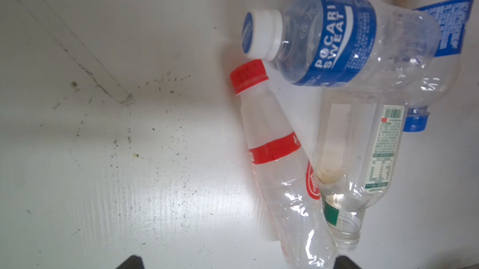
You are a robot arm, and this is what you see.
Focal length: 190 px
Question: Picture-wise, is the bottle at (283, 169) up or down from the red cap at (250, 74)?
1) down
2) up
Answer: 1

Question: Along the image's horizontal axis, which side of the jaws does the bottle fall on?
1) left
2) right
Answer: 2

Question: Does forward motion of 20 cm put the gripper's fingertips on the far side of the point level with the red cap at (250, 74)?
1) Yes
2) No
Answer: 1

